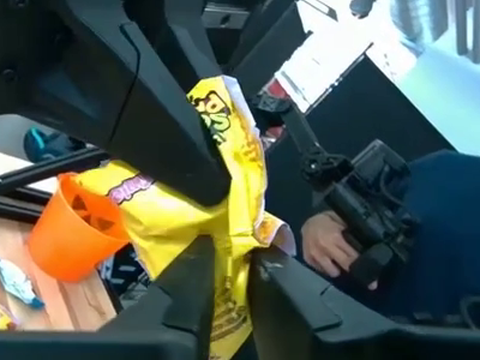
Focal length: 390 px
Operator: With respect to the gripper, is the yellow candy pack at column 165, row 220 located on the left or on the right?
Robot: Left.
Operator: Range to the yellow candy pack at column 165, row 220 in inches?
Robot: 4 inches.
